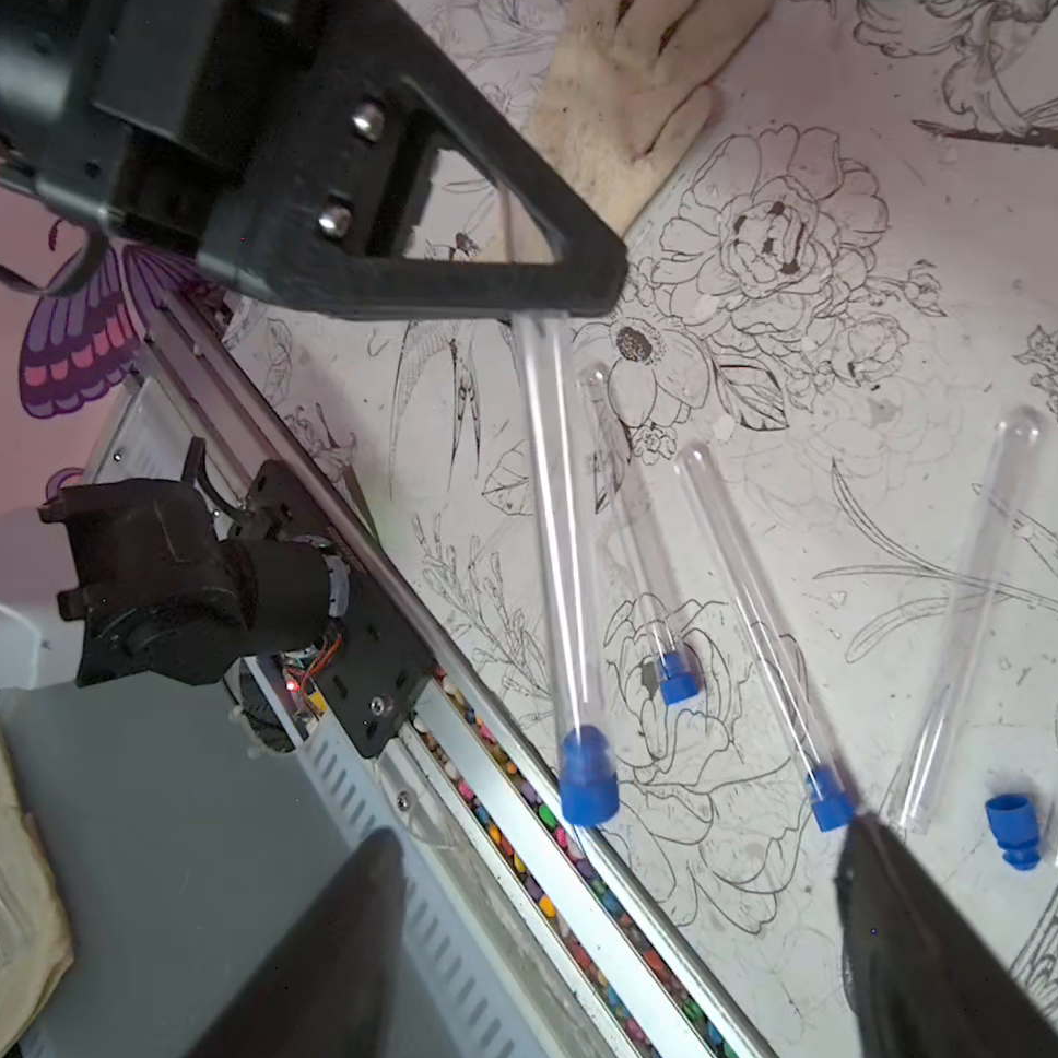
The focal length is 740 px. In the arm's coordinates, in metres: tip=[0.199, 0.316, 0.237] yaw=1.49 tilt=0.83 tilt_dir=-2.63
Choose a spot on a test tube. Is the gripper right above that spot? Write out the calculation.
Test tube: at (763, 622)
Where the gripper would land: (935, 700)
Error right in the picture ≈ -0.067 m
Error up in the picture ≈ 0.027 m
Picture right, in the arm's axes = (cos(yaw), sin(yaw)) = (cos(1.49), sin(1.49)) = (0.081, 0.997)
Picture up, in the arm's axes = (-sin(yaw), cos(yaw)) = (-0.997, 0.081)
Move = error right × picture right + error up × picture up = -0.067 × (0.081, 0.997) + 0.027 × (-0.997, 0.081) = (-0.032, -0.065) m
Target = tip + move = (0.199, 0.316) + (-0.032, -0.065) = (0.167, 0.251) m
Length of the move = √((-0.032)² + (-0.065)²) = 0.072 m
Lined up (within 0.02 m)? 0.072 ≥ 0.02, so no
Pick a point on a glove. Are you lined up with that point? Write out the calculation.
Glove: at (654, 35)
Where the gripper would land: (935, 700)
Error right in the picture ≈ -0.110 m
Error up in the picture ≈ 0.299 m
Picture right, in the arm's axes = (cos(yaw), sin(yaw)) = (cos(1.49), sin(1.49)) = (0.081, 0.997)
Picture up, in the arm's axes = (-sin(yaw), cos(yaw)) = (-0.997, 0.081)
Move = error right × picture right + error up × picture up = -0.110 × (0.081, 0.997) + 0.299 × (-0.997, 0.081) = (-0.307, -0.085) m
Target = tip + move = (0.199, 0.316) + (-0.307, -0.085) = (-0.108, 0.231) m
Length of the move = √((-0.307)² + (-0.085)²) = 0.319 m
Lined up (within 0.02 m)? 0.319 ≥ 0.02, so no
